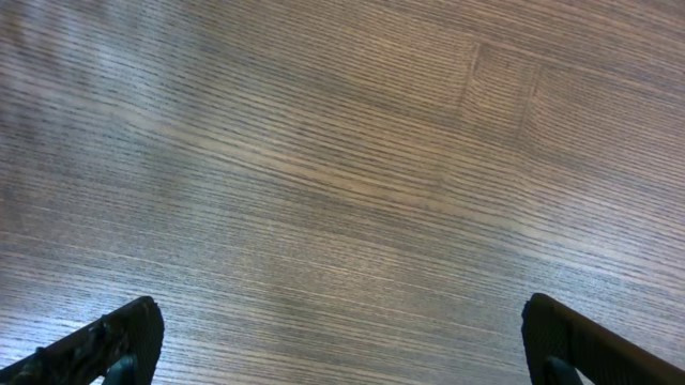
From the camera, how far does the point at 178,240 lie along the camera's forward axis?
0.17 metres

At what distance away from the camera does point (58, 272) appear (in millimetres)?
164

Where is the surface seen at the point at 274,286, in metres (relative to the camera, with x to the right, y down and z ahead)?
(-0.035, 0.047, 0.174)

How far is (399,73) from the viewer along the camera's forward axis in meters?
0.18

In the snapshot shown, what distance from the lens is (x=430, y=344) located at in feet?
0.60

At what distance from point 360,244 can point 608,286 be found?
14.5 cm

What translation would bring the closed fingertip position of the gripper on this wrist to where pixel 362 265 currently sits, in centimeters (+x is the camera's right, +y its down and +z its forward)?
(1.1, 0.4, 8.4)

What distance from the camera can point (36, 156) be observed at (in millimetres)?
162

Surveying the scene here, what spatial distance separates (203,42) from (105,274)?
0.12 metres

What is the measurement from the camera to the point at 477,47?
185 millimetres

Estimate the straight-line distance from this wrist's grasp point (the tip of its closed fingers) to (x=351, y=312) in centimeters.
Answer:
8.8

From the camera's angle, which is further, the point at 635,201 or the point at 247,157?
the point at 635,201

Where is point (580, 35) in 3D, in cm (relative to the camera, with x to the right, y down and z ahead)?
(13.2, -8.8, 19.2)

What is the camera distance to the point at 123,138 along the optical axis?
166 mm

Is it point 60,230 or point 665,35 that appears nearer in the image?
point 60,230

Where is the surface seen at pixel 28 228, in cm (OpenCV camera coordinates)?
(-14.8, 1.7, 16.2)

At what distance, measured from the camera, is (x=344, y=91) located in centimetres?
17.8

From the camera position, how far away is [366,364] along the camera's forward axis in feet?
0.59

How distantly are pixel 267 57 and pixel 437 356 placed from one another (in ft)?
0.59

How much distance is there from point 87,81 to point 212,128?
2.45 inches

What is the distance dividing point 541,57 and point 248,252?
188mm

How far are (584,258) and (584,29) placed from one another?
12.8cm

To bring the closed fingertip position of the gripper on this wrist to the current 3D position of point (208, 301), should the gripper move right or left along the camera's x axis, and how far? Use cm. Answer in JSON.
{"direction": "left", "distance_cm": 6.6}

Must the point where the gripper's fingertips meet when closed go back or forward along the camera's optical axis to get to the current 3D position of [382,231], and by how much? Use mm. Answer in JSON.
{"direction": "forward", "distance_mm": 85}

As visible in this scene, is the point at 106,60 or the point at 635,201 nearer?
the point at 106,60
